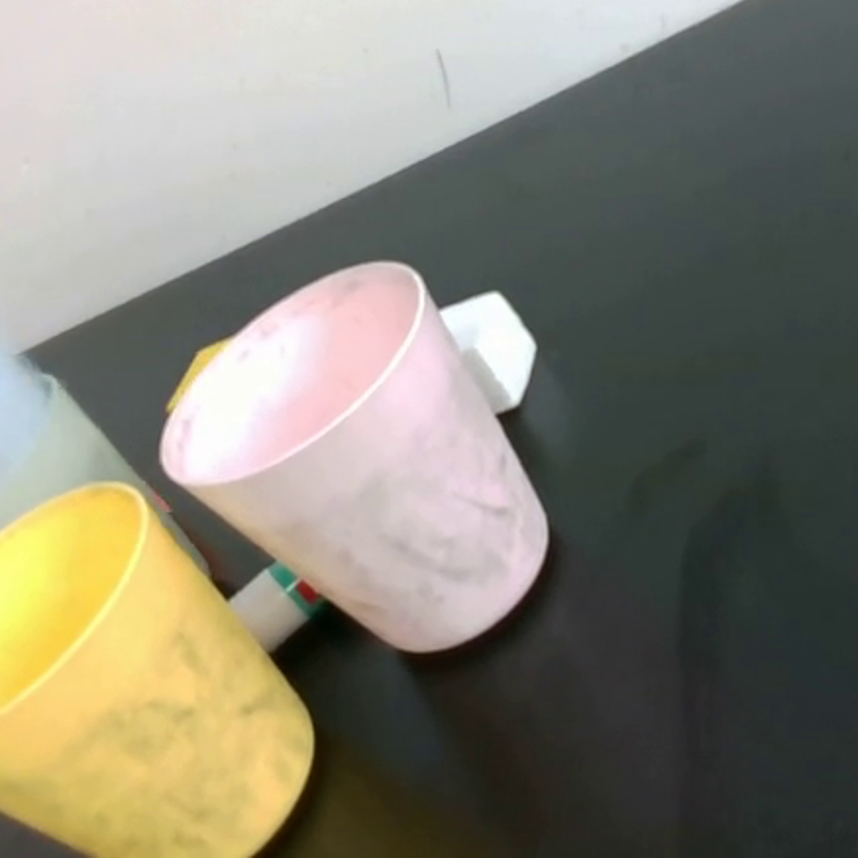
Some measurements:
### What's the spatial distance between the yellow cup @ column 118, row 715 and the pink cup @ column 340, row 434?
6.5 cm

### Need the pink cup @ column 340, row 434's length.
8.8 cm

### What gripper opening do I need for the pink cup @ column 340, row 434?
5.7 cm

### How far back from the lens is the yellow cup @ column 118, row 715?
21.9 cm

